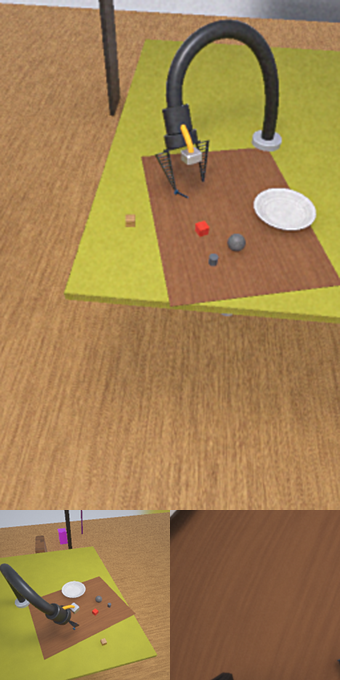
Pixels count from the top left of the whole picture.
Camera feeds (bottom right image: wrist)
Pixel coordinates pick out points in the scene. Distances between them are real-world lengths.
Input: Any idea how far the spot at x=208, y=582 is from the spot at x=221, y=587?
Output: Close to 1.3 cm.
Input: What's the z-distance of the spot at x=192, y=558 from the camera?
Output: It's about 17.3 cm away.
Input: Checking: how far is the spot at x=192, y=558 from the spot at x=273, y=536?
Output: Straight line: 7.1 cm.
Input: The spot at x=273, y=536 closer than 29 cm to the lens? Write 1 for yes and 0 for no.
Output: 1
Input: Can you tell how far the spot at x=221, y=587 is from the camera?
Output: 15.1 cm or so.
Input: For this image, determine the depth of the spot at x=208, y=582.
Output: Roughly 15.7 cm.
